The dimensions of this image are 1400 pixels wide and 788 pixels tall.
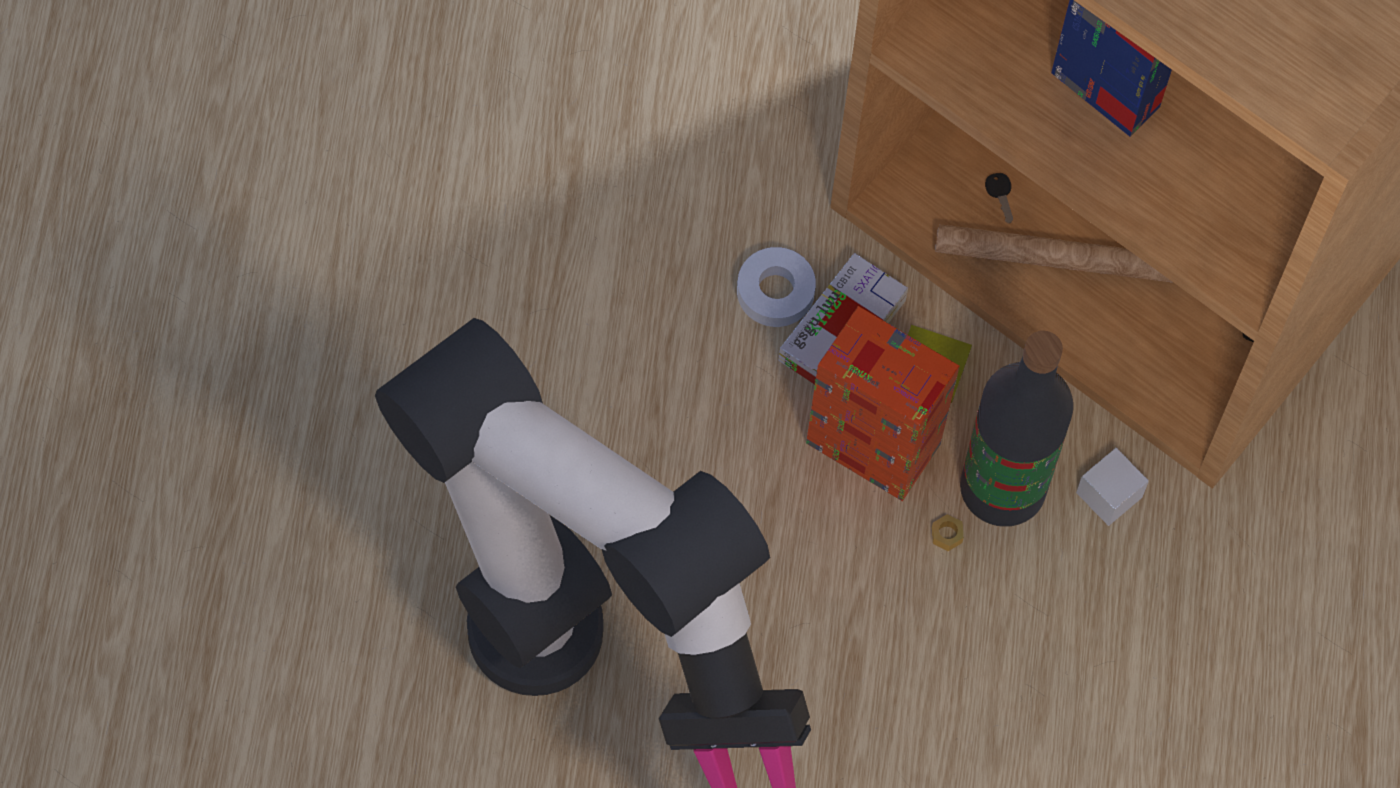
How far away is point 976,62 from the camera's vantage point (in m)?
2.943

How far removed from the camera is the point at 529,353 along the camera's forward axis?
10.404ft

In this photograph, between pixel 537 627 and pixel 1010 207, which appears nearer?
pixel 537 627

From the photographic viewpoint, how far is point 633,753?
3031 millimetres

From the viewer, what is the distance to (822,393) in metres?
3.030

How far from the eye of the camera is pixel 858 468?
3122 millimetres

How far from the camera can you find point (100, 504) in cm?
310.4

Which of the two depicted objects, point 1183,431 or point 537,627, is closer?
point 537,627

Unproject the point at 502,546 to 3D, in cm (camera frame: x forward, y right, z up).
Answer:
(286.3, -15.7, -12.1)

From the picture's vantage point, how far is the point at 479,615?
2965 millimetres

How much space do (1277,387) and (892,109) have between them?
40.9cm

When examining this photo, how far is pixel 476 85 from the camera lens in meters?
3.273

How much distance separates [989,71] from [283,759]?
2.697 feet

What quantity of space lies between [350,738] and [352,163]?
540mm

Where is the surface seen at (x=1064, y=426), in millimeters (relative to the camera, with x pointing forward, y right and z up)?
(2953, 299, -27)

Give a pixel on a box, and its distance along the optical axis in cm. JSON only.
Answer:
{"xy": [1109, 70], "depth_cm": 286.3}

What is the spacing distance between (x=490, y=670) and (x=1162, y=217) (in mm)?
677
